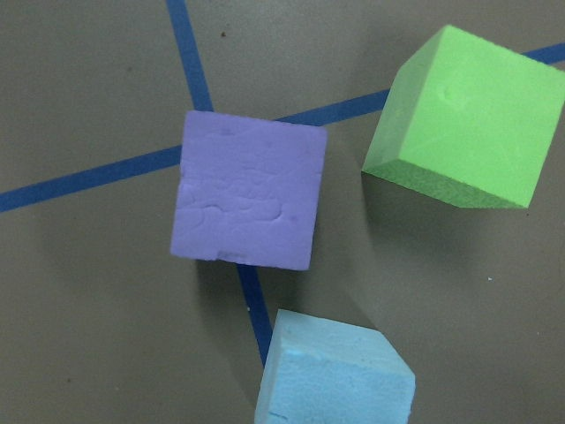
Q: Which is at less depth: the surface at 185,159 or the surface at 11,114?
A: Out of the surface at 185,159 and the surface at 11,114, closest to the camera is the surface at 185,159.
